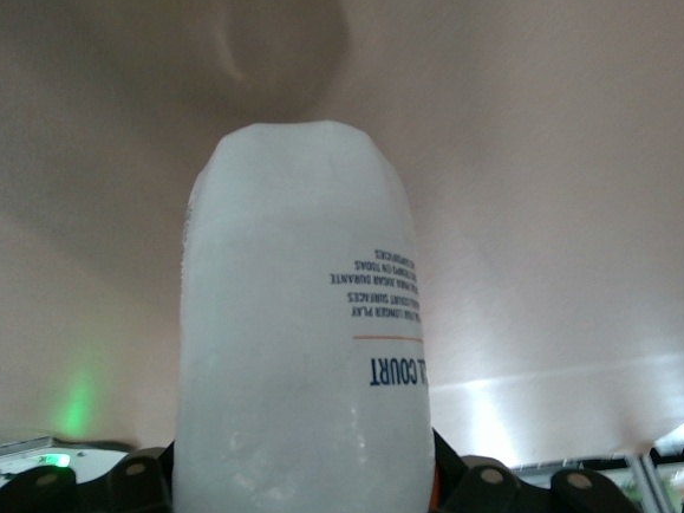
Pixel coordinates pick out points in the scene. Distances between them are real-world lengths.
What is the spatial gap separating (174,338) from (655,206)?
1.216 ft

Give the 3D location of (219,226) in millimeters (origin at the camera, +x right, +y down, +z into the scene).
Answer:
(-31, -8, 117)

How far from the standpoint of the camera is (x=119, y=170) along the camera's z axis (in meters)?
0.227

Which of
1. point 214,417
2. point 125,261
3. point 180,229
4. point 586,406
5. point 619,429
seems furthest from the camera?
point 619,429

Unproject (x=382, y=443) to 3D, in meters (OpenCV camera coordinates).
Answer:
(0.009, 0.042, 0.102)

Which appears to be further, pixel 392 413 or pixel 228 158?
pixel 228 158

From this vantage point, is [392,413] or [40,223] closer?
[392,413]

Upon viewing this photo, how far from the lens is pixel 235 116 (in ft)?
0.672

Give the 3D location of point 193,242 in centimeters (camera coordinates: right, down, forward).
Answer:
(-4.0, -0.4, 12.3)

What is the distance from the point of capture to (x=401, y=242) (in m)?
0.128

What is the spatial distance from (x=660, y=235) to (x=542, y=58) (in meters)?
0.192

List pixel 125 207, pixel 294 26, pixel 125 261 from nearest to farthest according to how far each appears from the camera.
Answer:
pixel 294 26 → pixel 125 207 → pixel 125 261

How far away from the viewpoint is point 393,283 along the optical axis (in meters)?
0.119

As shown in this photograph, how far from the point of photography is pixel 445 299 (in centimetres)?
36.5

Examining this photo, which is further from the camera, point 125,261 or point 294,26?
point 125,261

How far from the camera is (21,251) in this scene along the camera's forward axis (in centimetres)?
27.7

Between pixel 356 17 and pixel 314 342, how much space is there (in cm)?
12.8

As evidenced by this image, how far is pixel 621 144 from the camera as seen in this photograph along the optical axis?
0.235 meters

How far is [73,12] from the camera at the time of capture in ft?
0.536

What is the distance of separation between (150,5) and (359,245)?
0.122m

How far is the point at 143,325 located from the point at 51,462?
472 millimetres

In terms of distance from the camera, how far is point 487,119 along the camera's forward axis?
0.216m

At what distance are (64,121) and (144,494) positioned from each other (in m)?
0.171
